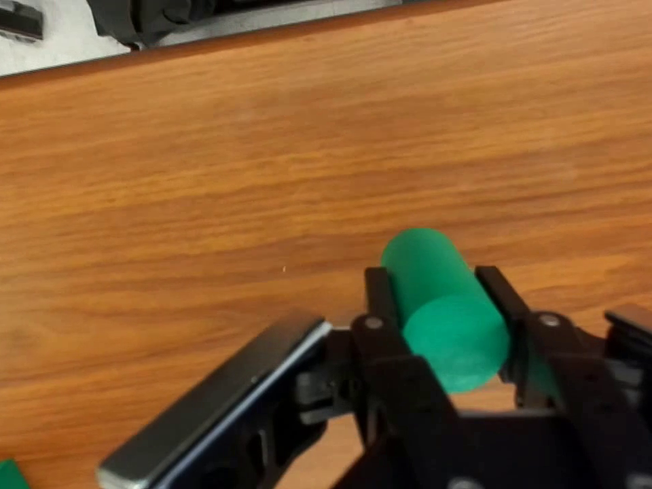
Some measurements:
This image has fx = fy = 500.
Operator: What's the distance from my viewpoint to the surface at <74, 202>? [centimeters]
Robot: ~24.3 centimeters
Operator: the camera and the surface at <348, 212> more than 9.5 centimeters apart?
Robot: Yes
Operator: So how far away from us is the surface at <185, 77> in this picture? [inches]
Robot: ~8.9 inches
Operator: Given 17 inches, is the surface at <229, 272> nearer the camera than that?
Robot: Yes
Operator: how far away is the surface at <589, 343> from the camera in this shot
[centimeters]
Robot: ~12.2 centimeters
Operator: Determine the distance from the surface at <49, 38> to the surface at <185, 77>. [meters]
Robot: ~0.888 meters
